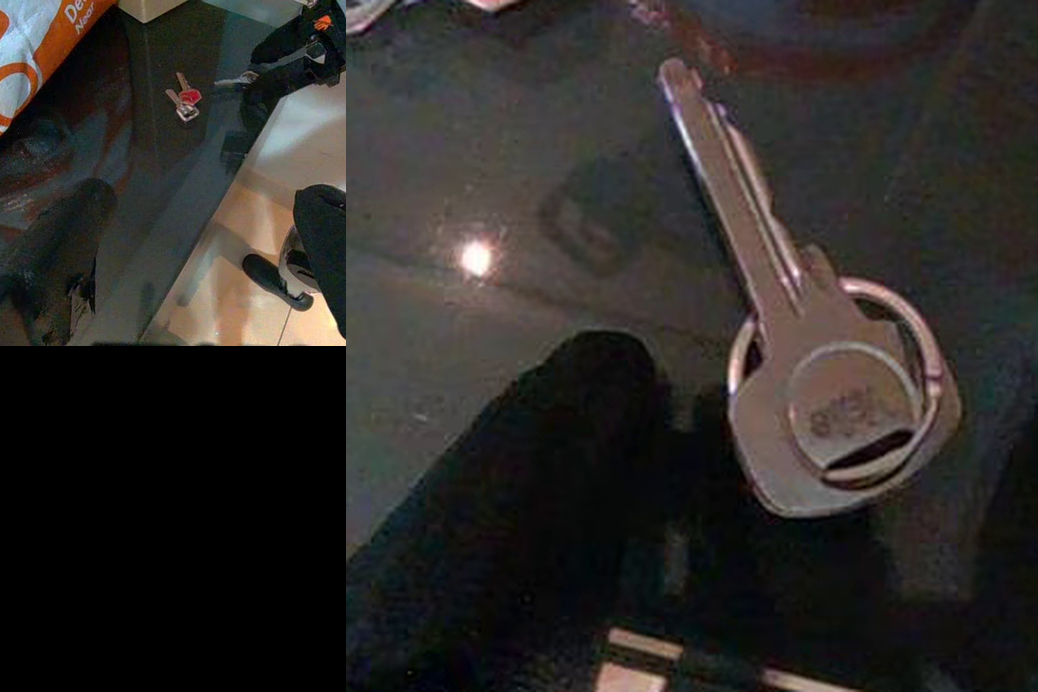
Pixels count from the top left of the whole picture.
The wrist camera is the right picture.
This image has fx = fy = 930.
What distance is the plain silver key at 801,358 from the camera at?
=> 3.9 in
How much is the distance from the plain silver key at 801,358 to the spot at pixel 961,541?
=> 1.1 in
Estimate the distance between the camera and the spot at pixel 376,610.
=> 2.6 in
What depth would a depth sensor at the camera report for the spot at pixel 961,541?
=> 4.1 in
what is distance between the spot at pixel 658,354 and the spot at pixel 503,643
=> 2.0 in
